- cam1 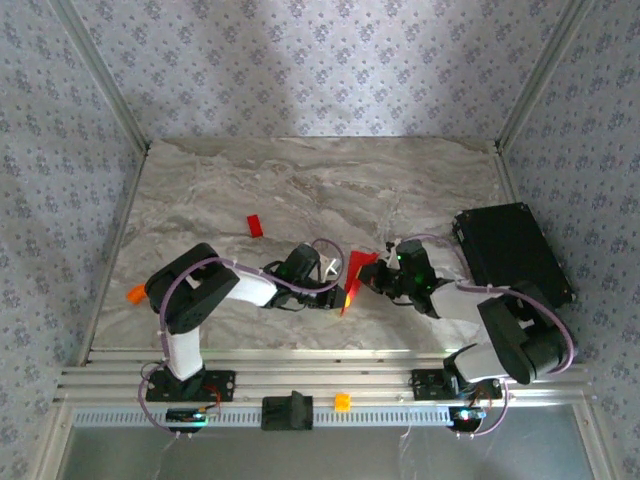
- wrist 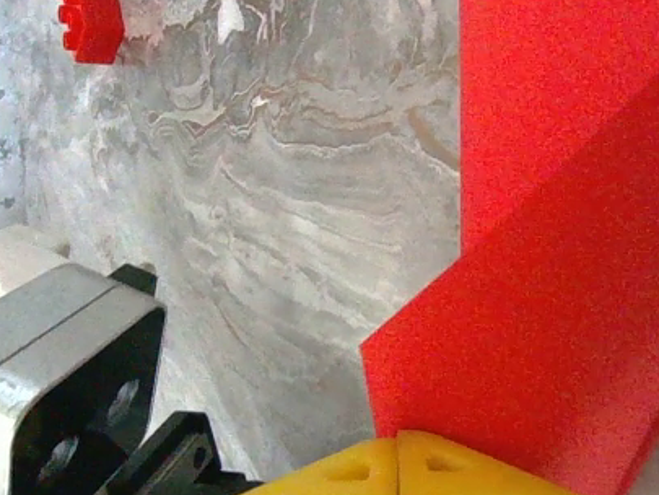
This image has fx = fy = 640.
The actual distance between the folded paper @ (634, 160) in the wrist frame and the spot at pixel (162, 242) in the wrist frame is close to 25 centimeters.
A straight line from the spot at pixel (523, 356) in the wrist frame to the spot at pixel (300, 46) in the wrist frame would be 13 centimeters long.
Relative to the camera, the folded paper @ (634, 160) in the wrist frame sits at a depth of 8 centimeters.
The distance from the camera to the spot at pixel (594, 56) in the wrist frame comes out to 9 centimeters.
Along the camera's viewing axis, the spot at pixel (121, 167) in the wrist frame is 35 centimeters out.
